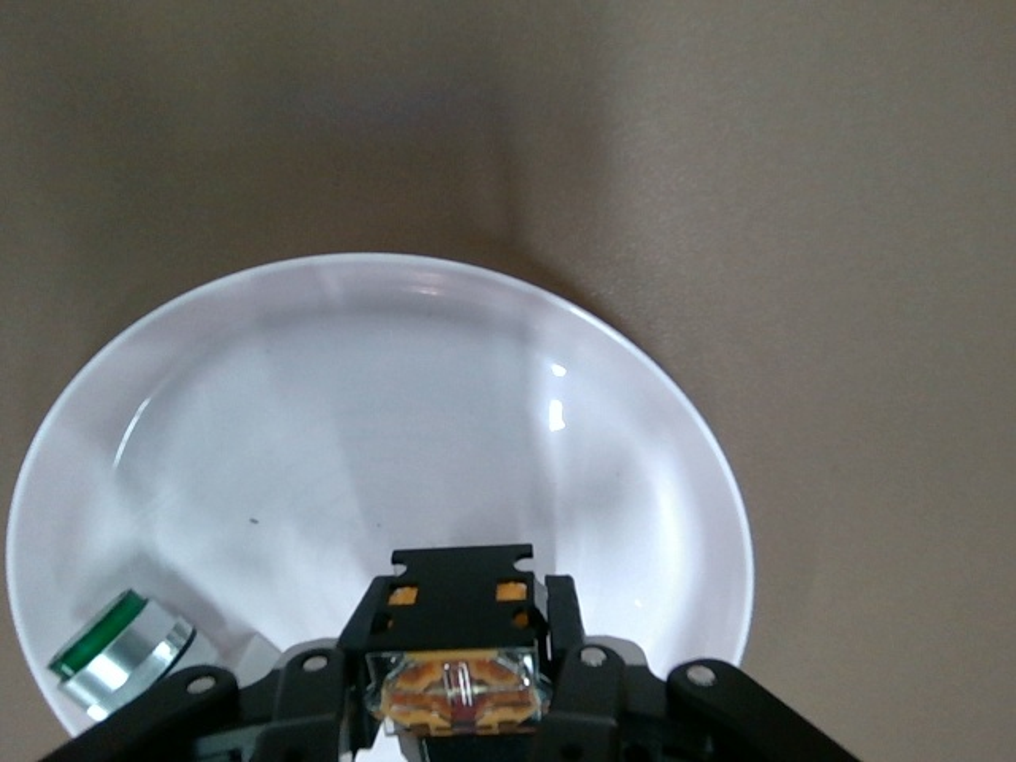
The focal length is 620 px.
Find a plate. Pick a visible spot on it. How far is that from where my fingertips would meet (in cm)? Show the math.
Where the fingertips would meet: pixel (471, 607), depth: about 16.4 cm
Plate: pixel (311, 416), depth: about 15.2 cm
Forward = object depth - fingertip depth = 15.2 - 16.4 = -1.2 cm
Right of the fingertips: about -3.9 cm
Down from the fingertips: about -5.2 cm
Total distance = sqrt(forward^2 + right^2 + down^2) = sqrt((-1.2)^2 + (-3.9)^2 + (-5.2)^2) = 6.6 cm
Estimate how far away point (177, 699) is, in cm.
10.3
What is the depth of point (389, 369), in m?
0.15
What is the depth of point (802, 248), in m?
0.15
